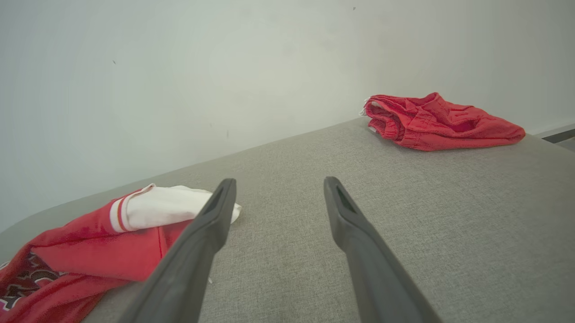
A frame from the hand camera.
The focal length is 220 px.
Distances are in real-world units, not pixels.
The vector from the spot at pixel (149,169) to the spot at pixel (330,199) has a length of 69.8 cm.
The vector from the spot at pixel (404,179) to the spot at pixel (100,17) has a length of 69.9 cm.
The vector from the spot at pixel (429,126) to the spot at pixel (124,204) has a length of 36.0 cm.
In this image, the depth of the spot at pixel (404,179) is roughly 25.6 cm.
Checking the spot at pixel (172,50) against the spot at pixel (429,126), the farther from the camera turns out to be the spot at pixel (172,50).
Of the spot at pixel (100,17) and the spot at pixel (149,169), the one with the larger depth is the spot at pixel (149,169).
